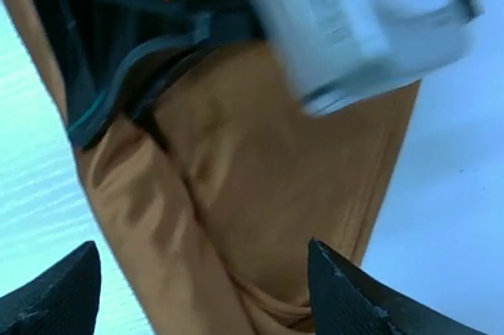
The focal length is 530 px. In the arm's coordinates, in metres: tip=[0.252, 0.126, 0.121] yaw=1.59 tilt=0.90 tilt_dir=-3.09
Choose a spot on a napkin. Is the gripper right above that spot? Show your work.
Napkin: pixel (252, 213)
Going straight down, the gripper lands at: (211, 238)
Error right in the image ≈ 0.020 m
Error up in the image ≈ 0.012 m
Image right, in the arm's axes = (cos(yaw), sin(yaw)) = (cos(1.59), sin(1.59)) = (-0.019, 1.000)
Image up, in the arm's axes = (-sin(yaw), cos(yaw)) = (-1.000, -0.019)
Move = error right * image right + error up * image up = 0.020 * (-0.019, 1.000) + 0.012 * (-1.000, -0.019) = (-0.012, 0.020) m
Goal = tip + move = (0.252, 0.126) + (-0.012, 0.020) = (0.240, 0.146) m
Length of the move = sqrt((-0.012)^2 + 0.020^2) = 0.023 m
Lined up (within 0.02 m)? 0.023 >= 0.02, so no
